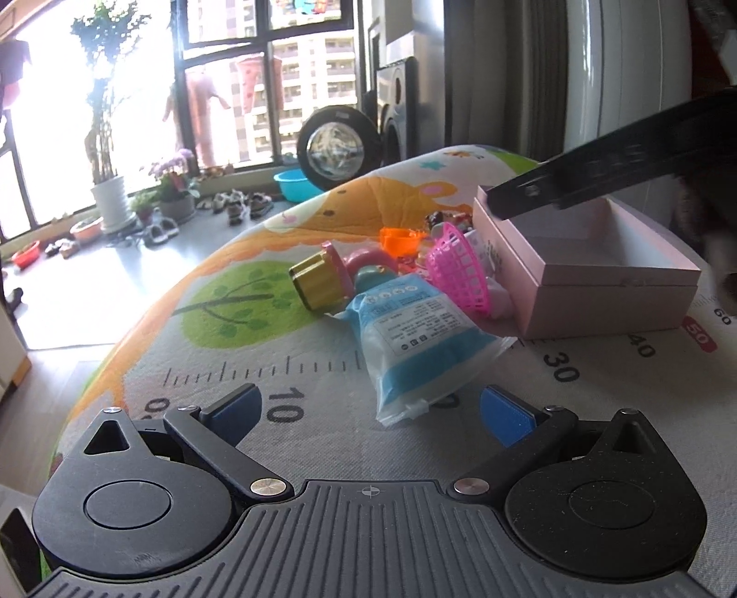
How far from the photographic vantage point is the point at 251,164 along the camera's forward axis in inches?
93.33

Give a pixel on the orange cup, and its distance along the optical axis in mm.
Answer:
[401, 242], 354 mm

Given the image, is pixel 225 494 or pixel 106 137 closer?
pixel 225 494

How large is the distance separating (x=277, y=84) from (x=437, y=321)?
259.1 centimetres

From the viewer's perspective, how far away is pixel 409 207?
47.2 centimetres

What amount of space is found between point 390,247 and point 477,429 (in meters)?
0.211

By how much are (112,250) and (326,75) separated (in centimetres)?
195.2

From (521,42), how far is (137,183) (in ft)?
8.457

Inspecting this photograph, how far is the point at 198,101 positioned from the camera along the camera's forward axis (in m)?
2.066

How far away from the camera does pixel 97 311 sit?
1.271 meters

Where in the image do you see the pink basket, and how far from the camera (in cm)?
[461, 272], 26.1 cm

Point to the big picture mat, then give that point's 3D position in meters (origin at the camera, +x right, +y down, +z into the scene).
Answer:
(258, 295), at (-0.110, -0.009, 0.325)

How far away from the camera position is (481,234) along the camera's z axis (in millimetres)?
365

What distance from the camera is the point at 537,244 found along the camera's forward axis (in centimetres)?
38.8

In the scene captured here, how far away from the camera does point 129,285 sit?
1442mm

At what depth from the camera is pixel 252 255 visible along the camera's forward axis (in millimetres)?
390

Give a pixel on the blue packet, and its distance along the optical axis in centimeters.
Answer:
[415, 341], 18.0 centimeters

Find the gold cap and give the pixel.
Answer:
(318,281)

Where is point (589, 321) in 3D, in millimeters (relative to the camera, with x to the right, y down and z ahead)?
(179, 14, 241)

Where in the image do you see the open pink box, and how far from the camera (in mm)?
[599,281], 222 mm

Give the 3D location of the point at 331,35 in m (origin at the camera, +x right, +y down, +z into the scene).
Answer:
(-0.278, -1.914, 1.896)

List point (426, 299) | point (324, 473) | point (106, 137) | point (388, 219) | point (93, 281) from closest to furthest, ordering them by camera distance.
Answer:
point (324, 473)
point (426, 299)
point (388, 219)
point (93, 281)
point (106, 137)

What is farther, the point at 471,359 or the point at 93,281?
the point at 93,281
